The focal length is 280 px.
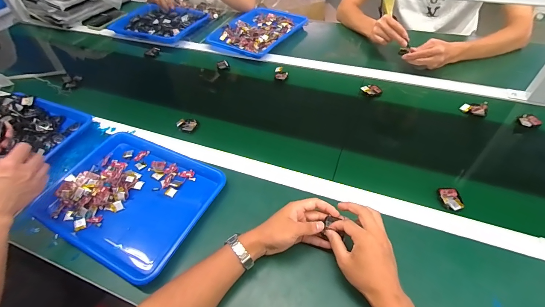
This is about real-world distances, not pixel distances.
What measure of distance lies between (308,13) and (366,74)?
5.377 ft

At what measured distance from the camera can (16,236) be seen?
1.783 ft

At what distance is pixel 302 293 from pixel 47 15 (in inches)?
52.25

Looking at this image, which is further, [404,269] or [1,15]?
[1,15]

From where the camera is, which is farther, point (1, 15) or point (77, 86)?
point (1, 15)

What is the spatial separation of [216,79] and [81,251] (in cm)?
88.1

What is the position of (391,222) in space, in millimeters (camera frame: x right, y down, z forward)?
(219, 128, 521)

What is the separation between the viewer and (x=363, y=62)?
36.03 inches

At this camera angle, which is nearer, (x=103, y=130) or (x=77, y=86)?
(x=103, y=130)

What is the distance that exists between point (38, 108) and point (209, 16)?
0.636 metres

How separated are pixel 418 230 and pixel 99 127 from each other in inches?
30.47

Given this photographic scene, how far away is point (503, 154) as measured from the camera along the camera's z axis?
2.648 feet

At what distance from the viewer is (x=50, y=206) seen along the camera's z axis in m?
0.569

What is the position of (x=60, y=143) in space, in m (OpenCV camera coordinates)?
(-0.500, -0.023, 0.670)

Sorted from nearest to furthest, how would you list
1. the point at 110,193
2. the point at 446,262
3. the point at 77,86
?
the point at 446,262 < the point at 110,193 < the point at 77,86

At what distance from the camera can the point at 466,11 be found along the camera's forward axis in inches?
37.84

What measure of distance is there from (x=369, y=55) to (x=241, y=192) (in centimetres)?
63.9

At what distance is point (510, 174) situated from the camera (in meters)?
0.796

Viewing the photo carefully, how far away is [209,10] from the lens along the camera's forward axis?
3.590 ft

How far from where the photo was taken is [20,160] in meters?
0.476

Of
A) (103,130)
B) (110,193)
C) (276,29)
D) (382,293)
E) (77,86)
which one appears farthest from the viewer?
(276,29)

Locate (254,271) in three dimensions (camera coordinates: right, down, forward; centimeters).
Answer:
(-3.0, 19.6, 47.0)

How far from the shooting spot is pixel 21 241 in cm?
54.2
